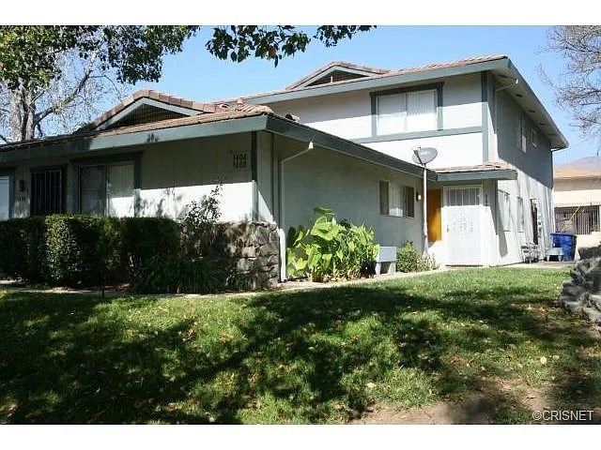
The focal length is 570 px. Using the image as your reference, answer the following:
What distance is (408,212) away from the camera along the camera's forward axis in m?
16.2

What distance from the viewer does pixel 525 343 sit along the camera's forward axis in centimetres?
519

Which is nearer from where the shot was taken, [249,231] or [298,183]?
[249,231]

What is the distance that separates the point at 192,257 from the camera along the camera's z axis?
9500 mm

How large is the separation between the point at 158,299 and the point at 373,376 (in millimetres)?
3578

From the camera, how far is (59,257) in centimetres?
919

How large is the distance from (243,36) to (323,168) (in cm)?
481

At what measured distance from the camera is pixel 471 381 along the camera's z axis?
177 inches

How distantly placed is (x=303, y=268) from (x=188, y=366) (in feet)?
20.0

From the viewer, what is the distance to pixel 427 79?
16031 mm

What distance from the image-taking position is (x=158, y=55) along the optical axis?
15.6 metres

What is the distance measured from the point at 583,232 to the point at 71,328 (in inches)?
1078

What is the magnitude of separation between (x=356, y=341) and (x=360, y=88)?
1270 centimetres

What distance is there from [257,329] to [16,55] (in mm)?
8056

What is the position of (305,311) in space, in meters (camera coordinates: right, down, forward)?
(0.06, 0.98, 6.43)

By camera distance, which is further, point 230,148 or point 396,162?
point 396,162

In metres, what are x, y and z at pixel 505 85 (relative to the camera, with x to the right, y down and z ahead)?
(5.96, -4.05, 16.61)

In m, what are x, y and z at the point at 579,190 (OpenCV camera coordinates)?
(14.39, -1.77, 29.47)

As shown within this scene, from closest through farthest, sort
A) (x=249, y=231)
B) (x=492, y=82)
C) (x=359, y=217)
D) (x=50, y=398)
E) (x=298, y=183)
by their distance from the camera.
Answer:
(x=50, y=398) < (x=249, y=231) < (x=298, y=183) < (x=359, y=217) < (x=492, y=82)

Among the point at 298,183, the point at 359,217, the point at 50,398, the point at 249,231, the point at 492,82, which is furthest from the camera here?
the point at 492,82

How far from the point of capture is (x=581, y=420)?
386 centimetres

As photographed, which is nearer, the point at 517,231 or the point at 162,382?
the point at 162,382

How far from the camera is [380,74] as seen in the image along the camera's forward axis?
17.1 meters
